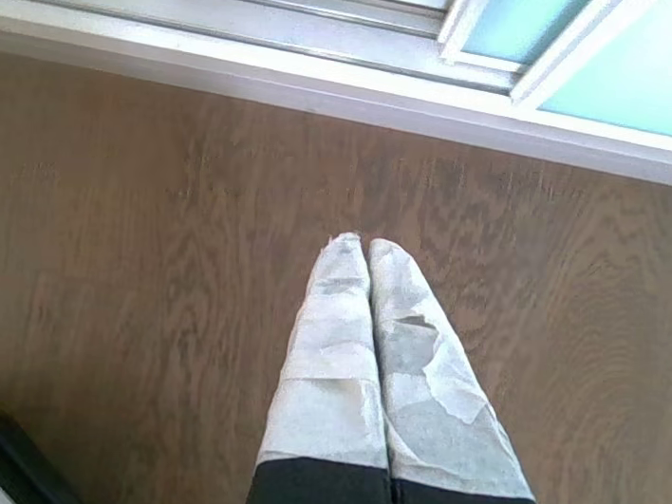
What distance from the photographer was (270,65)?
620mm

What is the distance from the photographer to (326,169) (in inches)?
26.92

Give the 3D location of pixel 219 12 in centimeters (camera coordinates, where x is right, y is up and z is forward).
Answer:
(-11.7, 23.8, 62.0)

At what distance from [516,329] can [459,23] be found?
0.325 m

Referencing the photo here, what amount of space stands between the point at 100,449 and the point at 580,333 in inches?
21.17

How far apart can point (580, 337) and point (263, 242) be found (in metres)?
0.366

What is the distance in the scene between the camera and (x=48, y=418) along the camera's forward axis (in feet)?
2.049

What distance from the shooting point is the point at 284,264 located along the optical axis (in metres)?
0.667

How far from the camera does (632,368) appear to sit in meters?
0.686

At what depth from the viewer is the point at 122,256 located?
654mm

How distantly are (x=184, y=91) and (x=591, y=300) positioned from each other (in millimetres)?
509

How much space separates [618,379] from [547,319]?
0.104 m

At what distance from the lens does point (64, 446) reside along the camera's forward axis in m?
0.622

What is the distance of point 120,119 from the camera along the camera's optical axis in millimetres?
673

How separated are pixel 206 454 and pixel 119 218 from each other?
0.890 feet

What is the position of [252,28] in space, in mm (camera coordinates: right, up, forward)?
(-84, 222, 621)

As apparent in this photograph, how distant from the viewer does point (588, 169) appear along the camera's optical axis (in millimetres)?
707

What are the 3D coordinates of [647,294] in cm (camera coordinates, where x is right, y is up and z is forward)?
(34.9, -4.9, 69.8)
